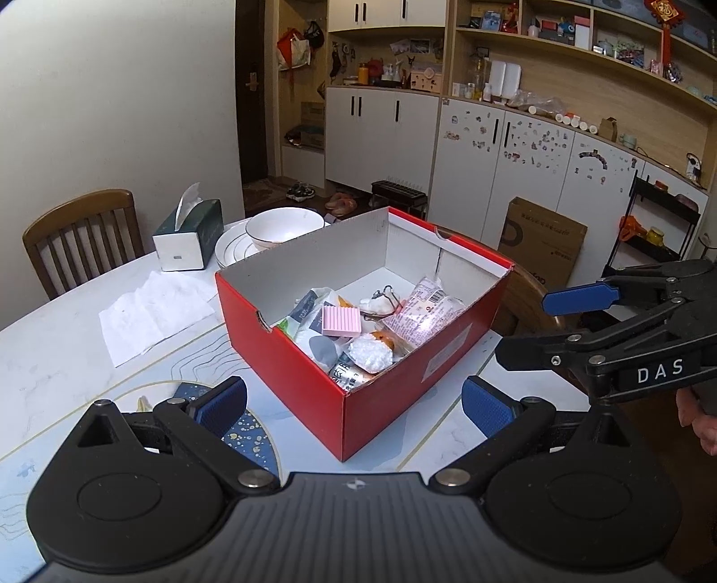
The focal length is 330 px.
Let me know the depth of the white crumpled wad @ (x=371, y=353).
=> about 34.1cm
Locate a labelled plastic packet with one point.
=> (x=423, y=310)
